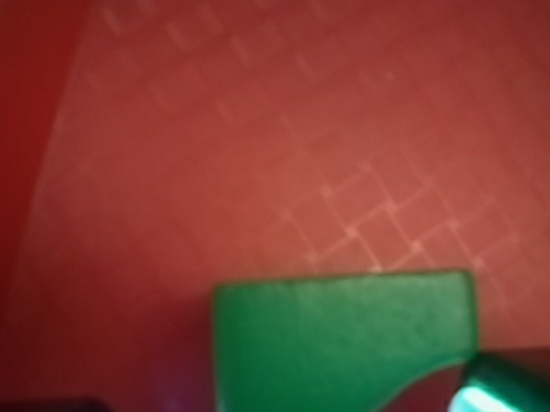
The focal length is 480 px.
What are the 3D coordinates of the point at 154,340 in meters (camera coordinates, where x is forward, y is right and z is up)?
(0.078, -0.020, -0.022)

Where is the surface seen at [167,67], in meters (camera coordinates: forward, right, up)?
(0.086, -0.019, 0.024)

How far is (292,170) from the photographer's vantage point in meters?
0.084

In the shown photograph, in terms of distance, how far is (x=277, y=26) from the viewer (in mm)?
88

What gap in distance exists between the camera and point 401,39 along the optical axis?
89mm

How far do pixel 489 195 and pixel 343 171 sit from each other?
0.027 metres

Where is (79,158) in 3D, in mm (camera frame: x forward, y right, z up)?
(82, -33, 8)

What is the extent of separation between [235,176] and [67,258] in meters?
0.031

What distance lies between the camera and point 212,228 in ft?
0.268

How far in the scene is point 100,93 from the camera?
3.32 inches

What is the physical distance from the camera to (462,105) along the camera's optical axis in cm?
8.8

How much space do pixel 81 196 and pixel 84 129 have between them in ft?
0.038

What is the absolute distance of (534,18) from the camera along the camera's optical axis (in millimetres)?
92

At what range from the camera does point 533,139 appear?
0.288 feet

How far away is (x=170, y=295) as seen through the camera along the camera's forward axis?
0.079 metres

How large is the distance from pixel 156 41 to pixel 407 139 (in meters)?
0.047
